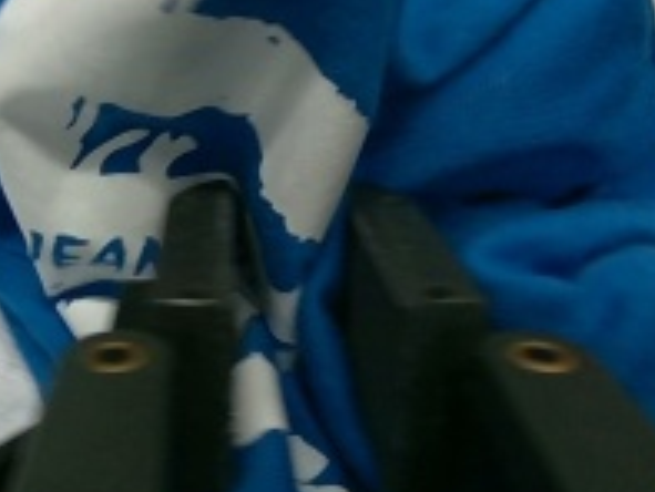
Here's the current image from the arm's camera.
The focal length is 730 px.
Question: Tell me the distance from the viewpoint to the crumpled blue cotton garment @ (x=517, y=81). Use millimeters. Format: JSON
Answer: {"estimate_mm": 96}

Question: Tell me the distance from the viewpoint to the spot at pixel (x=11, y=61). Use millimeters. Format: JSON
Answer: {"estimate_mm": 83}

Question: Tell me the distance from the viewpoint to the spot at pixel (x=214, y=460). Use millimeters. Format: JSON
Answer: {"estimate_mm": 76}

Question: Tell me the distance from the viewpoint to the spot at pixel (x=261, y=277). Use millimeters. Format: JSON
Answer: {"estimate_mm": 97}

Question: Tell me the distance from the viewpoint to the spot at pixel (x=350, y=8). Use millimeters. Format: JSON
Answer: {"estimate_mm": 82}

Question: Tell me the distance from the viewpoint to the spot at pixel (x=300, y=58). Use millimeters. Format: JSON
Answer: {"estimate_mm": 85}

